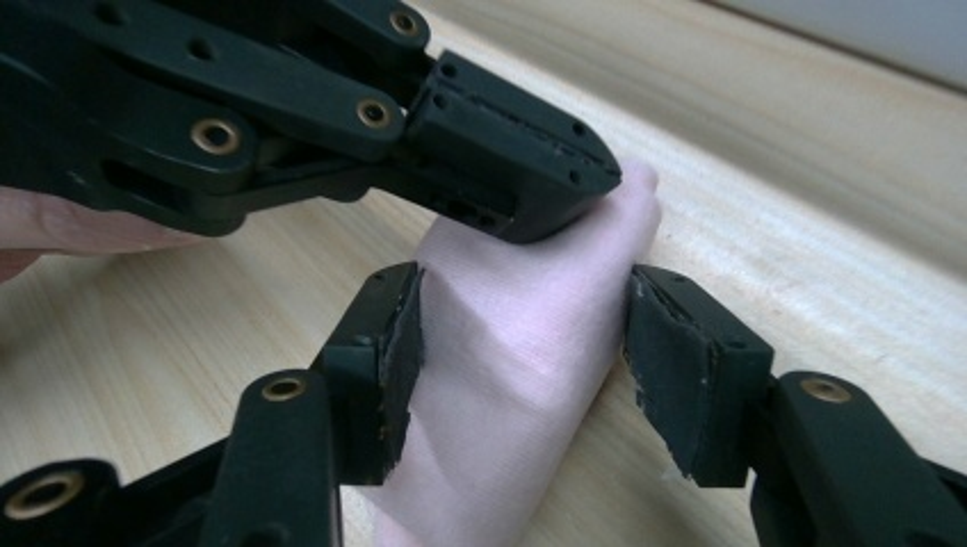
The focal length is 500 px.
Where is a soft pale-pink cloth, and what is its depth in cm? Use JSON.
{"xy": [521, 301], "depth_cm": 8.6}
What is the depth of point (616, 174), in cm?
9.6
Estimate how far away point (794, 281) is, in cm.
11.3
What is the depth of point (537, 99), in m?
0.092
